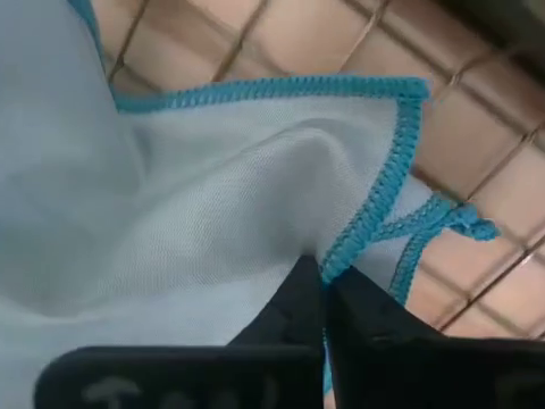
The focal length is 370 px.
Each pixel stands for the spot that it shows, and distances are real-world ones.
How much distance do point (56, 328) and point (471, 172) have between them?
14.9 cm

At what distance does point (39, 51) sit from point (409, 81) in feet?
0.337

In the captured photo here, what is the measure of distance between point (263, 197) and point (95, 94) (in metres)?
0.057

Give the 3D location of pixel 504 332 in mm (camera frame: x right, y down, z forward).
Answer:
(84, 46, 130)

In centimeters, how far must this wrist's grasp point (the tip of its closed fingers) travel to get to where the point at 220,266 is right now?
2.9

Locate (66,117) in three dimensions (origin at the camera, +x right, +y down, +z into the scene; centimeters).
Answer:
(-6.0, -2.5, 10.8)

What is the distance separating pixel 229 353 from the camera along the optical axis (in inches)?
1.38

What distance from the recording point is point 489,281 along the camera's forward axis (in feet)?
0.405

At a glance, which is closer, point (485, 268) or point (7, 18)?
point (7, 18)

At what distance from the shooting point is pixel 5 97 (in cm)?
10.7

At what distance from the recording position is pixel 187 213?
0.358 feet

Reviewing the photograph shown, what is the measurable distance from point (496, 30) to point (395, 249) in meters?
0.067

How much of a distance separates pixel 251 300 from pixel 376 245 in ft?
0.141

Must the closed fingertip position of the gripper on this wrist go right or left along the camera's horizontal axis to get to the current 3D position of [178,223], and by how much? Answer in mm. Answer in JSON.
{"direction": "left", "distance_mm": 40}

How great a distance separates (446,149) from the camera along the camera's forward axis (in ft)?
0.363

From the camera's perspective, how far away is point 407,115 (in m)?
0.103

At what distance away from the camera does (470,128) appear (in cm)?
10.8

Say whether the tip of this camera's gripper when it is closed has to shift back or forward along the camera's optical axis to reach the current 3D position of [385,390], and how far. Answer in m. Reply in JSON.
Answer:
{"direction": "back", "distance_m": 0.049}

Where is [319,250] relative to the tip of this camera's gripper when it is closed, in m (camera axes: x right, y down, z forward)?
(0.002, -0.006, 0.001)

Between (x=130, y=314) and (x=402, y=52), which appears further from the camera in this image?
(x=130, y=314)

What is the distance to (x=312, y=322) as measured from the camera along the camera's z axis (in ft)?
0.221

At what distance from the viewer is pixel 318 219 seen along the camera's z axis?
10.8 cm

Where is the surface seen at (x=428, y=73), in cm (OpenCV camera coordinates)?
(4.5, -3.7, 10.4)
